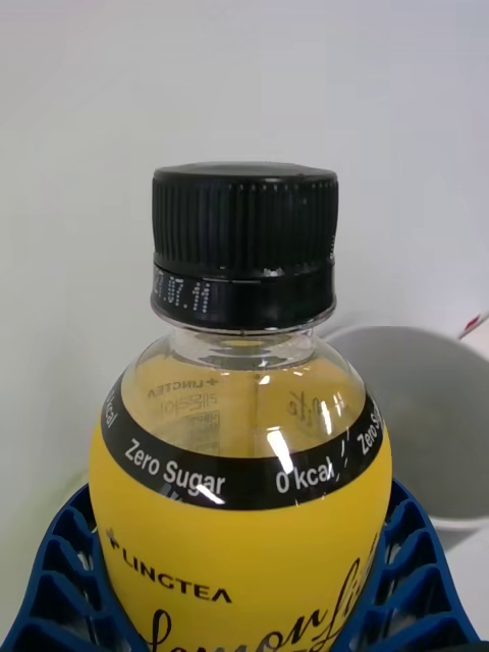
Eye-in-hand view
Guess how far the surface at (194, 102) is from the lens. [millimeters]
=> 238
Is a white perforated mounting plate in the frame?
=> no
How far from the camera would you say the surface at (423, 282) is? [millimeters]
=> 490
